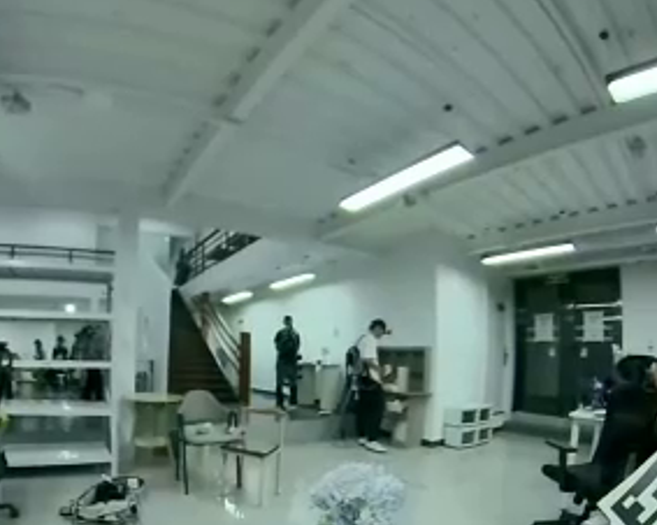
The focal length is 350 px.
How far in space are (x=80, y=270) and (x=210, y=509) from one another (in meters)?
2.133

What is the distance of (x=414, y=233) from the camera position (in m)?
5.140

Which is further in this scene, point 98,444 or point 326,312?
point 326,312

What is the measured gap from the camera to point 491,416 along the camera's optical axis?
4867 mm

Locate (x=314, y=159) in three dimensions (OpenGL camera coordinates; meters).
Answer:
(-0.100, 0.916, -3.286)

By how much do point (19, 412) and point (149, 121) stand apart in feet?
7.994

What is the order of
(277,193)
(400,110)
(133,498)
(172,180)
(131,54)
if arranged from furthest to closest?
(277,193)
(172,180)
(400,110)
(131,54)
(133,498)

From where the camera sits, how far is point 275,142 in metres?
2.988

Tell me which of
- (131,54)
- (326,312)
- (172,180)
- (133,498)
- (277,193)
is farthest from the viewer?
(326,312)

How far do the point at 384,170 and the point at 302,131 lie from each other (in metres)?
0.992

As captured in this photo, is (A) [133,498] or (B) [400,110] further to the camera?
(B) [400,110]

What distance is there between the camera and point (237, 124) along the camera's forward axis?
2378mm

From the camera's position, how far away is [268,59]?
1.987 metres

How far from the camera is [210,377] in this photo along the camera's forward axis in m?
5.601

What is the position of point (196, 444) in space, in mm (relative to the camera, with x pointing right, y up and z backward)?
(-917, -1316, -2191)

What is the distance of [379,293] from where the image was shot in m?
5.298

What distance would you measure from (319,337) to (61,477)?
14.639 feet

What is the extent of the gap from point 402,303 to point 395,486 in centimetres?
475.7

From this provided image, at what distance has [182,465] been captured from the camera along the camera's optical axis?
2179 mm

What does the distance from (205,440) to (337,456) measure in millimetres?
1786

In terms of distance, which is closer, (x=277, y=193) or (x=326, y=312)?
(x=277, y=193)

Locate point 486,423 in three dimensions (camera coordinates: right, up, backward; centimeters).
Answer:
(233.8, -208.4, -471.9)

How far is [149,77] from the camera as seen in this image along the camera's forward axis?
205.8cm
